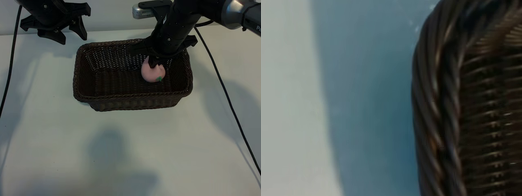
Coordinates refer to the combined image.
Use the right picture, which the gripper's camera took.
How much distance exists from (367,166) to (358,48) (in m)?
0.059

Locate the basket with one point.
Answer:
(485, 34)

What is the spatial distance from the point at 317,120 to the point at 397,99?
0.128 ft

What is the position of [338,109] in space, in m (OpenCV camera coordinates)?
(-0.025, 0.005, 0.219)

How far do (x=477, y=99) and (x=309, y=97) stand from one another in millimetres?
79

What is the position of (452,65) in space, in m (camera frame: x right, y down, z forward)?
(0.024, -0.013, 0.180)

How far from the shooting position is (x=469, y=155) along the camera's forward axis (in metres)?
0.228

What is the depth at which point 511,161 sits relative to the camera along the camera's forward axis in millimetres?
233

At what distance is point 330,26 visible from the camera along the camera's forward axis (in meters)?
0.207

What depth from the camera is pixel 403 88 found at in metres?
0.223

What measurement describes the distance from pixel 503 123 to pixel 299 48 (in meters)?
0.104

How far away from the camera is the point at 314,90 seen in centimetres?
21.4

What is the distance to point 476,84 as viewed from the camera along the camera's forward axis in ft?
0.718

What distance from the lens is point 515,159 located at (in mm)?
233

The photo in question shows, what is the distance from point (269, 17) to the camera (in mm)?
200
